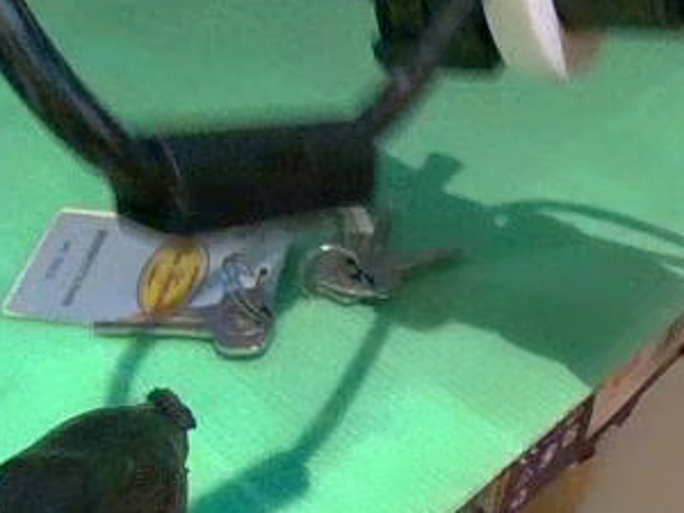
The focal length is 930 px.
The spot at pixel (393, 445) lies at a distance from the keys seen at (261, 297) of about 7 cm.
The segment joining the spot at pixel (349, 349) and the spot at pixel (23, 507) has a length of 22 cm.
In camera coordinates, the keys seen at (261, 297) have a depth of 31 cm.
As far as I can tell, the spot at pixel (573, 345) is 30 cm from the camera.
The depth of the spot at pixel (634, 251) is 33 cm.
The distance between the camera and the spot at pixel (23, 507) comes out to 7 cm.
In the real scene, the spot at pixel (391, 432) and the spot at pixel (634, 251) are separated by 12 cm, point to point.
